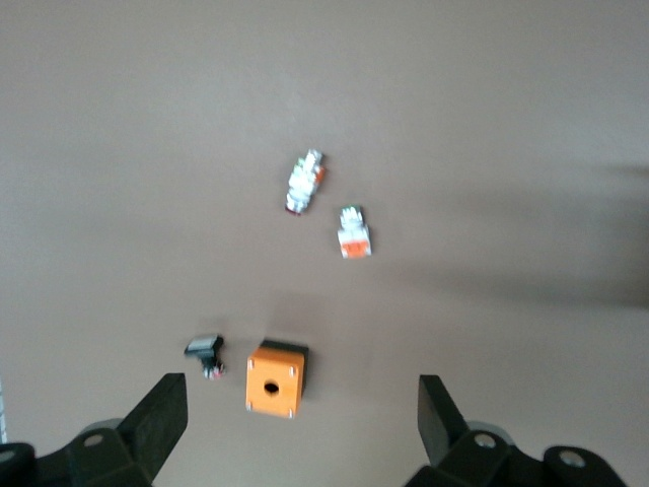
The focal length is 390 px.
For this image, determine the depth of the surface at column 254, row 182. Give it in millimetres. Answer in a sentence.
The surface at column 254, row 182 has a depth from the camera of 537 mm.

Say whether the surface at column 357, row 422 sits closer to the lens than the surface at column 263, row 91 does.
No.

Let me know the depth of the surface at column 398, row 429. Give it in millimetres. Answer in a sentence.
Measured from the camera, the surface at column 398, row 429 is 582 mm away.

